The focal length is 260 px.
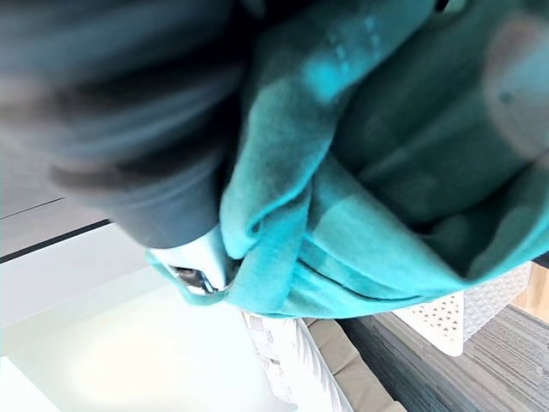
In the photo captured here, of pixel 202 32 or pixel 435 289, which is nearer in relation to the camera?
pixel 202 32

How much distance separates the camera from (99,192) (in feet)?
0.225

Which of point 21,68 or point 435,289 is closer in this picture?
point 21,68

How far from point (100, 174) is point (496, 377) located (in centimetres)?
137.8

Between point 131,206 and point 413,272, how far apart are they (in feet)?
0.260

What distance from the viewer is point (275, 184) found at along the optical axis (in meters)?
0.066

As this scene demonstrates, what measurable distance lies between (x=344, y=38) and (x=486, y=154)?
50 millimetres

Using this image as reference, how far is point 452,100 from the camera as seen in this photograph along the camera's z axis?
0.211 feet

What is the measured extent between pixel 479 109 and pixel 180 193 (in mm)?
81

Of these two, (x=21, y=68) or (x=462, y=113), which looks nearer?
(x=21, y=68)

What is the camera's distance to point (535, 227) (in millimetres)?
66

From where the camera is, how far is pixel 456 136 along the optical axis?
0.068m

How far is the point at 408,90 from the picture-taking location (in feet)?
0.208

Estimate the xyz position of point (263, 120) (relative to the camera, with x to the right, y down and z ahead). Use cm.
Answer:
(-0.1, -2.3, 6.1)

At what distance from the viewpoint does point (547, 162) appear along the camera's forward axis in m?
0.065

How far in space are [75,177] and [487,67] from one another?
104mm

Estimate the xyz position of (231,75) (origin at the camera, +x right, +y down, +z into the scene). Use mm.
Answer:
(-8, -32, 59)

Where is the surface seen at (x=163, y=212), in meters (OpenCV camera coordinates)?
(-0.031, -0.001, 0.076)

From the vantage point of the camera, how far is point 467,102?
64mm

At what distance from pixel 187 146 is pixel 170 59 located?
1.9 cm

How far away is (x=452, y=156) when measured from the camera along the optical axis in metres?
0.070
